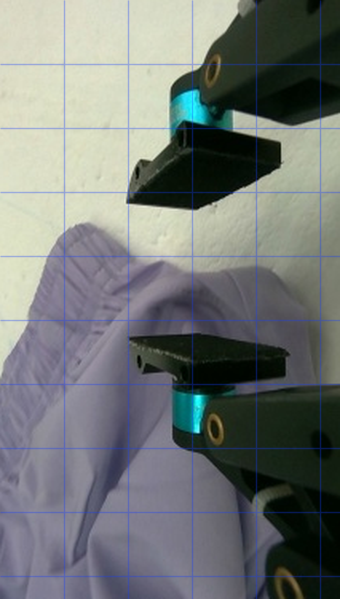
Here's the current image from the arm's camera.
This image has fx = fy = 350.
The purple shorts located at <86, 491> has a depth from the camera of 18 centimeters.
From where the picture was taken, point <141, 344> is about 10 centimeters away.
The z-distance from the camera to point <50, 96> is 19 centimeters.
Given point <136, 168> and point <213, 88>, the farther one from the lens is point <136, 168>.
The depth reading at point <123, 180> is 17 centimeters.
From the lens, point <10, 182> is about 22 centimeters away.
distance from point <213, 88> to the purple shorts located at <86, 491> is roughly 19 centimeters
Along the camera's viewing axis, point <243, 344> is 9 centimeters out.
